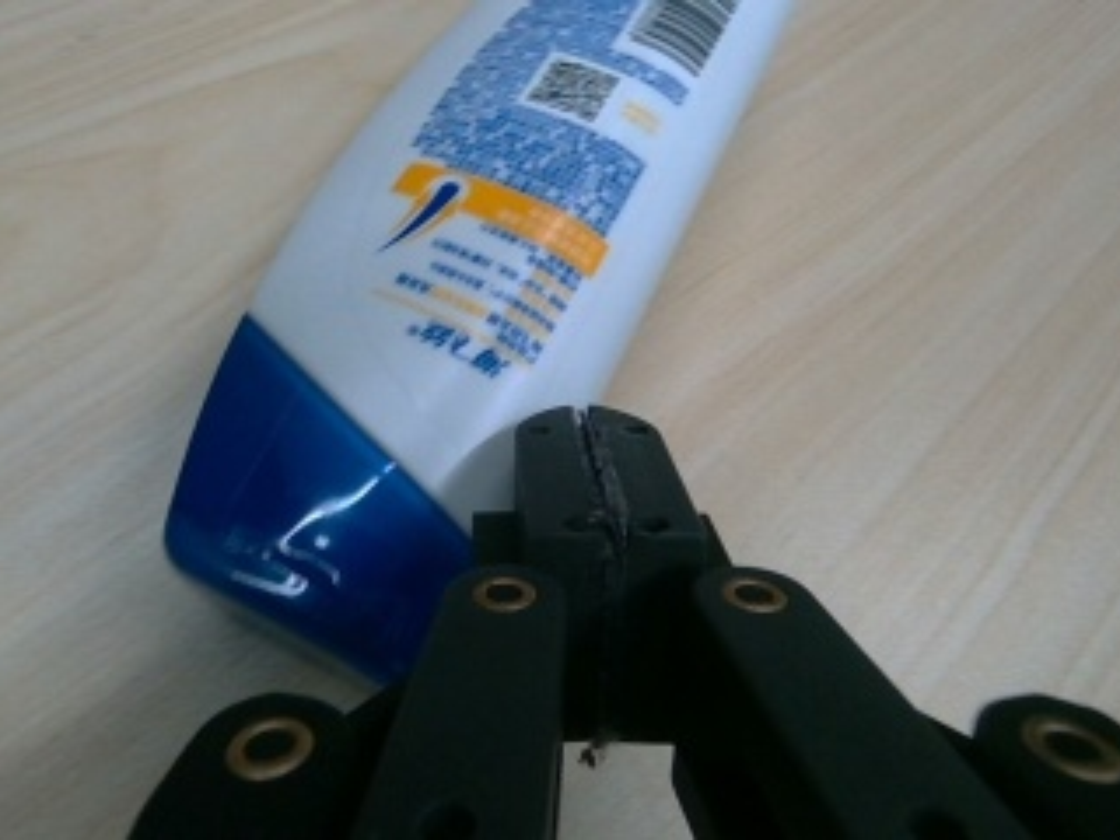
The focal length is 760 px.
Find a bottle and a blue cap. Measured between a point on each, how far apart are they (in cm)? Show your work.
Bottle: at (446, 313), depth ≈ 12.0 cm
Blue cap: at (306, 530), depth ≈ 11.0 cm
Offset across the image ≈ 3.8 cm
Depth offset = 12.0 − 11.0 = 1.0 cm
Distance = √(offset across the image² + depth offset²) = √(3.8² + 1.0²) = 3.9 cm
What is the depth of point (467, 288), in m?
0.122
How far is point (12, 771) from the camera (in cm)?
10.7
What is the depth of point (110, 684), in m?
0.114
